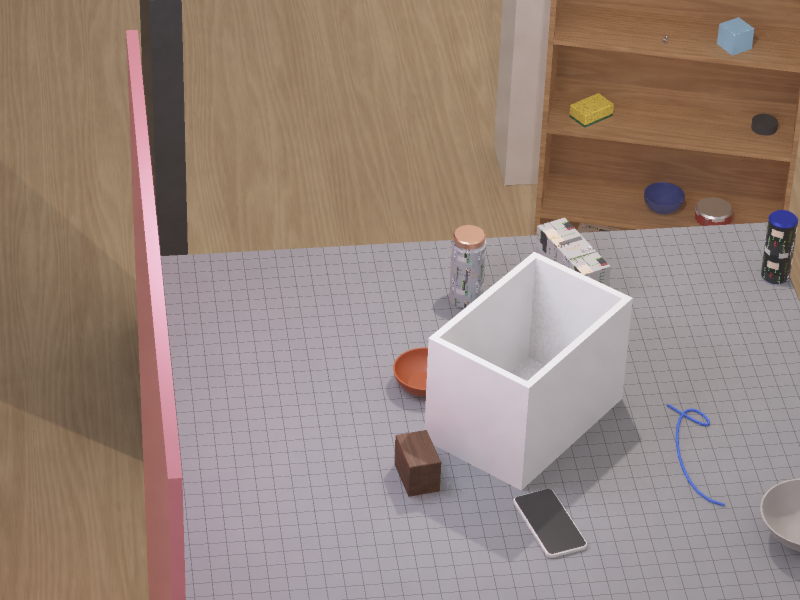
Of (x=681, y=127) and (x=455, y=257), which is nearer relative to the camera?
(x=455, y=257)

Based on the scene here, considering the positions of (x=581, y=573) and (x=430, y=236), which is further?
(x=430, y=236)

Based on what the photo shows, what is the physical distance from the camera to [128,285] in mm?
6397

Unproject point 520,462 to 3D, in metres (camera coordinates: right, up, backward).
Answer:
(0.197, -0.265, -4.431)

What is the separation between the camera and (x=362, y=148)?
270.23 inches

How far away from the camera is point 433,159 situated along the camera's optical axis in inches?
269.10

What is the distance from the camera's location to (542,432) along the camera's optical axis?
4.440m

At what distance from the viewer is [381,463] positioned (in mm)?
4507

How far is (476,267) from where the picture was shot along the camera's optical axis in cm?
477.6

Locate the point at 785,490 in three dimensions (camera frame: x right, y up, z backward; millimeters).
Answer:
(629, -311, -4427)

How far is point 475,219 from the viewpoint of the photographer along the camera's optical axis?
664.1cm

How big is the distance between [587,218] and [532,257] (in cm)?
165.6

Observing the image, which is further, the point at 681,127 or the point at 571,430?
the point at 681,127

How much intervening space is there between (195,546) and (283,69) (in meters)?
2.972

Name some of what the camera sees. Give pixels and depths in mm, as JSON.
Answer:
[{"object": "phone", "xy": [550, 523], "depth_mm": 4392}, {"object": "jar", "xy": [467, 265], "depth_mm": 4769}]

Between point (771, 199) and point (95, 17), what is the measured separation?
2.029 metres

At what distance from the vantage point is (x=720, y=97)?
6159 mm

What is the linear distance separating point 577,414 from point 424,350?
1.045ft
